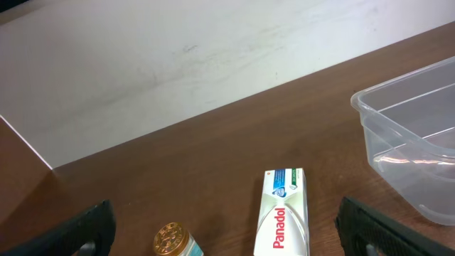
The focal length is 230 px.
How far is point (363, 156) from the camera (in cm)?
31.6
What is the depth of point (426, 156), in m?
0.18
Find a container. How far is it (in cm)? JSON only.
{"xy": [174, 242], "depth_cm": 22.9}
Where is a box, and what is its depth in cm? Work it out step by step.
Position in the image: (281, 234)
Opposite edges: (259, 212), (306, 212)
Apparent span = 306 − 259 = 47 px
Physical span ≈ 5.2 cm
Distance = focal length × physical span ÷ apparent span = 230 × 5.2 ÷ 47 = 25.4 cm
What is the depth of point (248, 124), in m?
0.50
